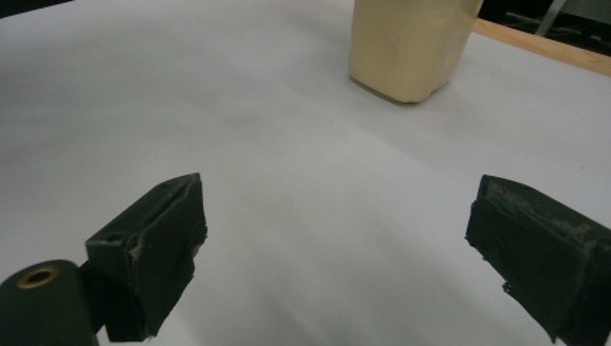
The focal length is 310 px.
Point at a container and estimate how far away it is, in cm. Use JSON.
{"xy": [411, 46], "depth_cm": 23.2}
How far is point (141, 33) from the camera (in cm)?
36.8
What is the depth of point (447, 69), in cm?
26.8
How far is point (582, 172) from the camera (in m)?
0.225
